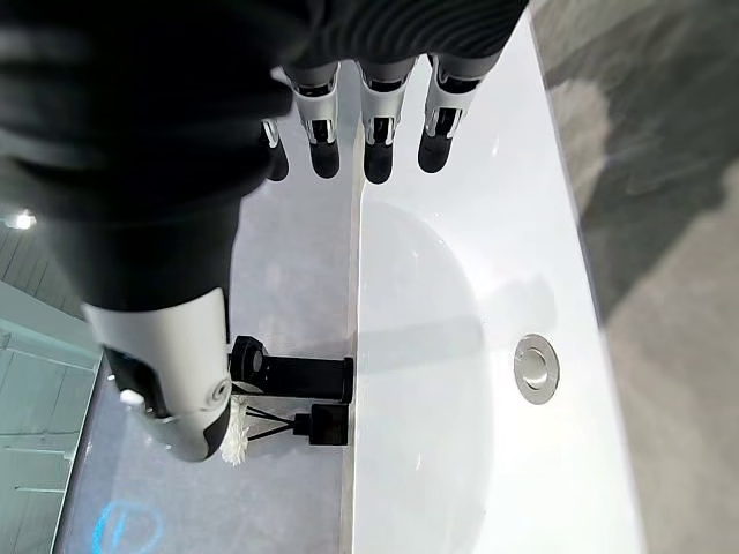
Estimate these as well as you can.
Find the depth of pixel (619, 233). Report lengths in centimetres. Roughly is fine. 16 cm.
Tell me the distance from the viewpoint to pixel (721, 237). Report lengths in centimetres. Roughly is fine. It's about 12 cm away.
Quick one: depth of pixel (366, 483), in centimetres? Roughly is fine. About 33 cm from the camera.
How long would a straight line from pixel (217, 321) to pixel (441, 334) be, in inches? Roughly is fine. ~12 in
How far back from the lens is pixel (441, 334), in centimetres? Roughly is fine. It's about 37 cm away.
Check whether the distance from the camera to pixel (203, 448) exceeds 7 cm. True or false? True.
